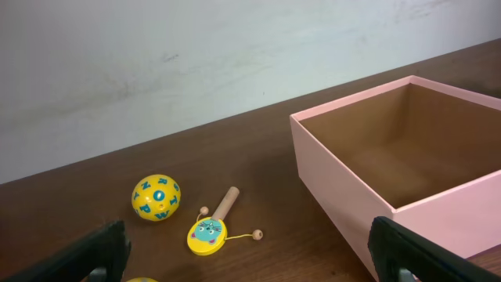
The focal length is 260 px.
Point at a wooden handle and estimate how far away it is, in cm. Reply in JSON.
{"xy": [227, 203], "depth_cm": 34.6}
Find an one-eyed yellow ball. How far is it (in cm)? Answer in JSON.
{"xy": [157, 191], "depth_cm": 33.1}
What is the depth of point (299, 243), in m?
0.283
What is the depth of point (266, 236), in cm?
30.1
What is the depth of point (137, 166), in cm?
51.5
